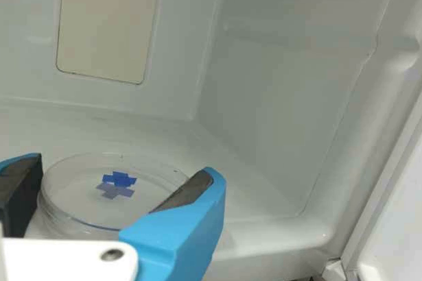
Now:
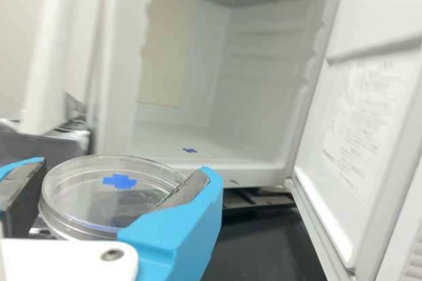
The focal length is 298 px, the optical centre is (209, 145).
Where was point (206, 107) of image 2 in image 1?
[194, 89]
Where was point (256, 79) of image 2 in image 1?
[282, 39]
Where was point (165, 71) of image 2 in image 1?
[117, 19]
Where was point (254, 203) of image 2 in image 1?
out of view
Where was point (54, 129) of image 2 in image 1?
out of view
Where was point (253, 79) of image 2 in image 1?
[276, 41]
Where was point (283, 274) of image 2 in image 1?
out of view
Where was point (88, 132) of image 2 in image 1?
out of view
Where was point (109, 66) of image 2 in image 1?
out of view
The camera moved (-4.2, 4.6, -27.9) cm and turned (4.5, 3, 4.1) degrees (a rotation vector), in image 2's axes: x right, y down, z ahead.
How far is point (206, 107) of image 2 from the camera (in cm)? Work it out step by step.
Same point in image 1: (194, 89)
Lens distortion: small
Without the rotation = (194, 89) rotated by (-4.5, -3, -4.1) degrees = (175, 114)
Disparity in x = 175 - 206 = -31 px
Pixels from centre = 175 - 209 = -34 px
Depth = (focal length × move right - pixels from centre × move ahead) / disparity = (298 × (-4.2) - (-34) × (-27.9)) / (-31) = (-1251.6 - 948.6) / (-31) = -2200.2 / (-31) = 71.0 cm
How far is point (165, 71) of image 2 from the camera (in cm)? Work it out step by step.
Same point in image 1: (117, 19)
Lens distortion: small
Without the rotation = (117, 19) rotated by (-4.5, -3, -4.1) degrees = (95, 51)
Disparity in x = 95 - 165 = -70 px
Pixels from centre = 95 - 209 = -114 px
Depth = (focal length × move right - pixels from centre × move ahead) / disparity = (298 × (-4.2) - (-114) × (-27.9)) / (-70) = (-1251.6 - 3180.6) / (-70) = -4432.2 / (-70) = 63.3 cm
